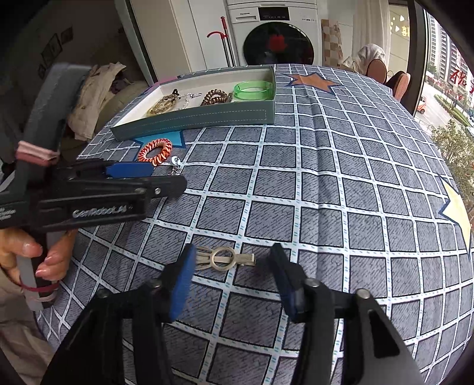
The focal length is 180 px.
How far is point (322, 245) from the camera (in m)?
0.123
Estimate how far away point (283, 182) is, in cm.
16.3
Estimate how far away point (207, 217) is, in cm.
15.6
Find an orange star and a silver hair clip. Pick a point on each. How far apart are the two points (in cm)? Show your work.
Orange star: at (315, 80), depth ≈ 31.6 cm
Silver hair clip: at (206, 257), depth ≈ 13.6 cm
Difference in the image plane ≈ 38.1 cm
Depth difference = 31.6 − 13.6 = 18.0 cm
Total distance = √(difference in the image plane² + depth difference²) = √(38.1² + 18.0²) = 42.1 cm
